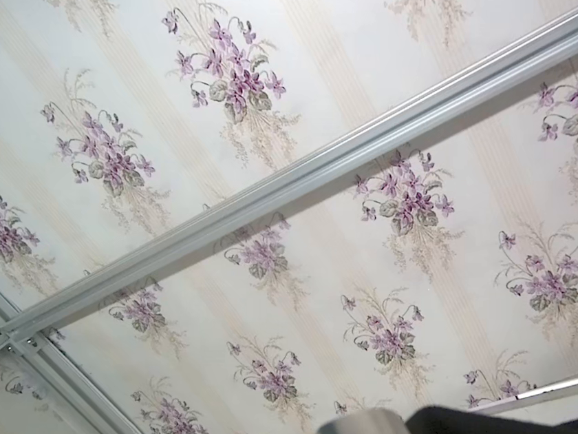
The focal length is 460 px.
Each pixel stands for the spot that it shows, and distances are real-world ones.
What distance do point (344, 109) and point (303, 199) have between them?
125mm

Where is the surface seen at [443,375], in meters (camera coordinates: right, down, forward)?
(0.225, 0.215, 0.628)

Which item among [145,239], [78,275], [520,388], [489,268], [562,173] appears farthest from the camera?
[78,275]

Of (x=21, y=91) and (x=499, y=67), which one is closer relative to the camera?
(x=499, y=67)

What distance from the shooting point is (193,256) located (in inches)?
27.67

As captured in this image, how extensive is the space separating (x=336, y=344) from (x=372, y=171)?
26.0 centimetres

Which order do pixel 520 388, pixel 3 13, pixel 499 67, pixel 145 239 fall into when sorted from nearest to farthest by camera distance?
pixel 499 67, pixel 520 388, pixel 3 13, pixel 145 239

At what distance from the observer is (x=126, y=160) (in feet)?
2.188

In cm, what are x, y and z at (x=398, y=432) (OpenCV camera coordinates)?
(2.2, 4.1, 9.0)

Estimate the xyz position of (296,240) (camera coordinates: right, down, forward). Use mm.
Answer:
(17, 30, 631)

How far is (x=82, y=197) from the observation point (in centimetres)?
71.4

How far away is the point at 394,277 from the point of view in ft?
1.963

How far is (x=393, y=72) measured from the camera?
492mm

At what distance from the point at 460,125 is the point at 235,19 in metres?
0.264

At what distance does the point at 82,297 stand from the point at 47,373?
0.181 m

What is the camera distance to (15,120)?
69.3 centimetres

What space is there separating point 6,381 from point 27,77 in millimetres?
446

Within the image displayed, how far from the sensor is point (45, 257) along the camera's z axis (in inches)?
30.85

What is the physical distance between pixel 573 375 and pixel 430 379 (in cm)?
20.1

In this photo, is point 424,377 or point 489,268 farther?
point 424,377

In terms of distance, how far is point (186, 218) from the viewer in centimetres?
67.3

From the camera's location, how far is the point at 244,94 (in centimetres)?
57.0

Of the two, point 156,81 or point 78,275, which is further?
point 78,275
